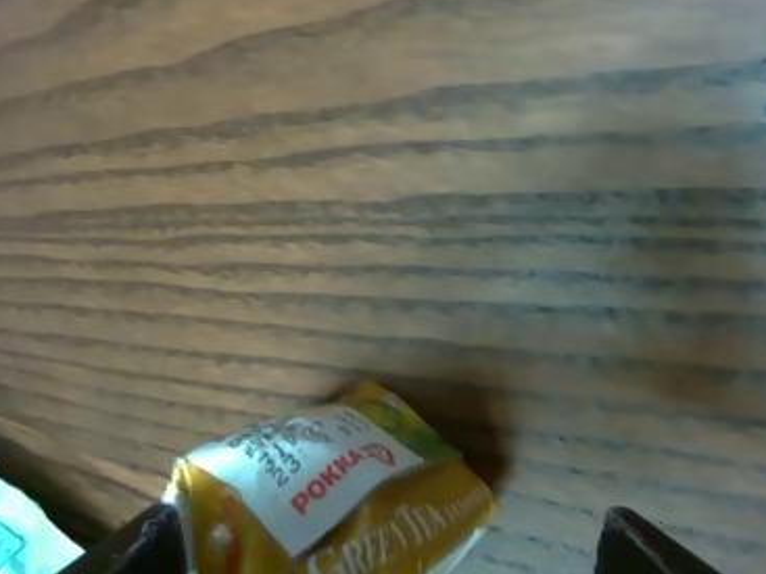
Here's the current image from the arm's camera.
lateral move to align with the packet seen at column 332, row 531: Left by 0.7 cm
